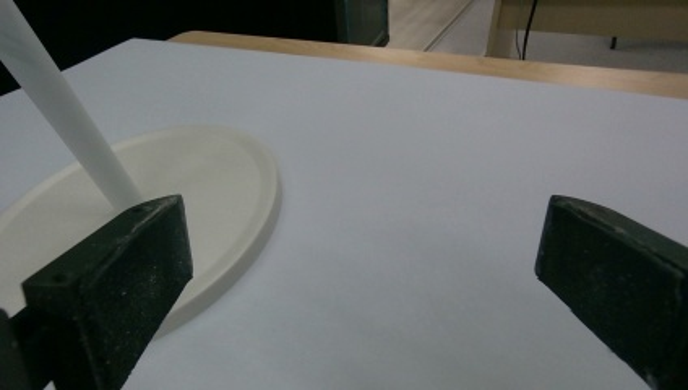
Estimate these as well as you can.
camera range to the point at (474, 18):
250 cm
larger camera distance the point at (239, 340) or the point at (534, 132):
the point at (534, 132)
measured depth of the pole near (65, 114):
19 cm
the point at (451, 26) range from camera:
244 cm
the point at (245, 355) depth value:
18 cm
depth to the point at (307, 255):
22 cm
